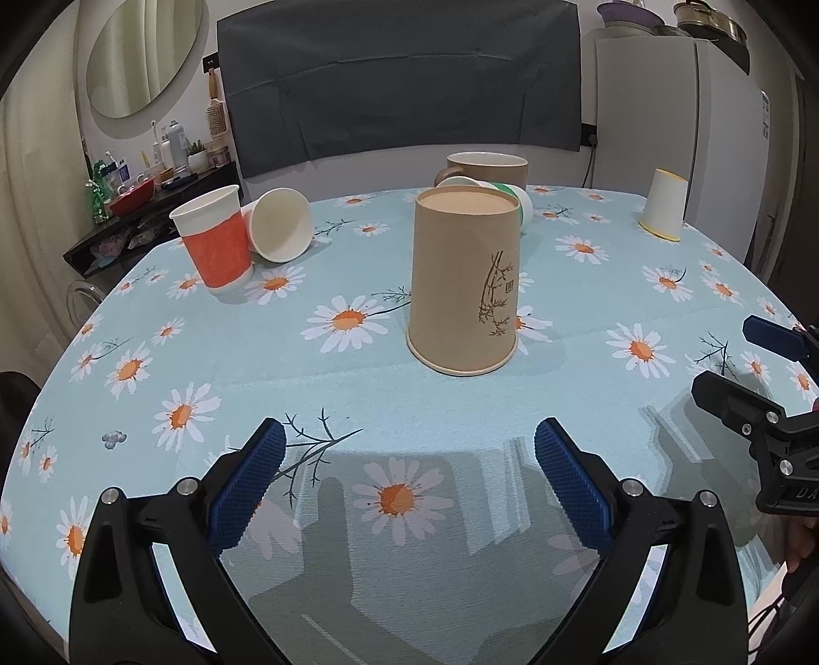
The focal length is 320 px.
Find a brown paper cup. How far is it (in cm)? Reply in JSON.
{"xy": [464, 279], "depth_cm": 14.0}
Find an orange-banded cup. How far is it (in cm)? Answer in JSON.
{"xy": [215, 238], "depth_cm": 22.7}
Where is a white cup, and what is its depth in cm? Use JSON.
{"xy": [282, 225], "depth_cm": 28.8}
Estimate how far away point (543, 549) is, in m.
0.096
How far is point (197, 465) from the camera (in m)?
0.131
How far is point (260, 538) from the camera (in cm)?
10.5
